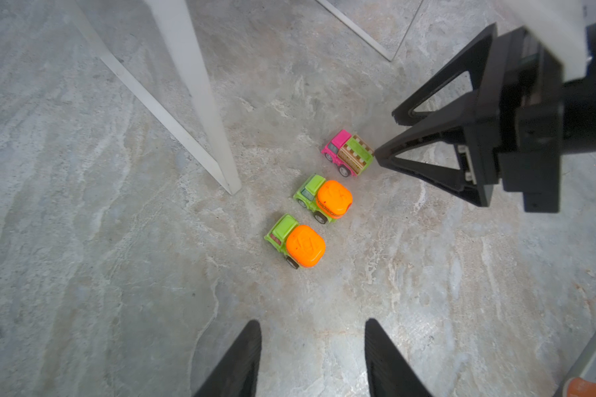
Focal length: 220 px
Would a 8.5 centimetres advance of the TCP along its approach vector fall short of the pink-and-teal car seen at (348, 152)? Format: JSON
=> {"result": true}
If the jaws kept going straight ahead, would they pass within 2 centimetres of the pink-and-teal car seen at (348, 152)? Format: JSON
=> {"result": false}
